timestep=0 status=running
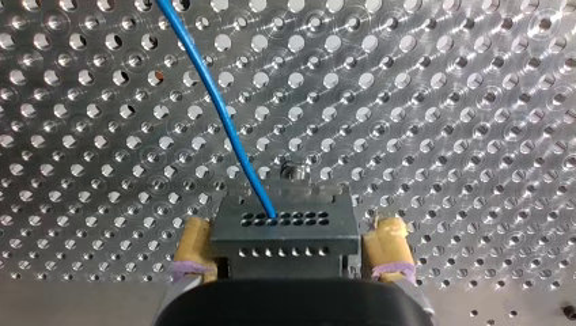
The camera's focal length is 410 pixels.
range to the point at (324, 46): 22.4 centimetres.
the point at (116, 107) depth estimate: 24.3 centimetres.
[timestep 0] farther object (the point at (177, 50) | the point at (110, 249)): The point at (110, 249).
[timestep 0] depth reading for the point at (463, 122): 24.3 centimetres.
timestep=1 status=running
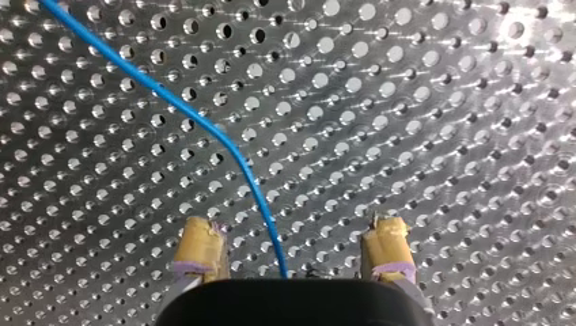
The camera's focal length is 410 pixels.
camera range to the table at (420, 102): 24.0 centimetres.
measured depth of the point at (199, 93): 25.5 centimetres.
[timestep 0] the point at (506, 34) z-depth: 21.8 centimetres.
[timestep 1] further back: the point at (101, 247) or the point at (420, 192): The point at (101, 247).
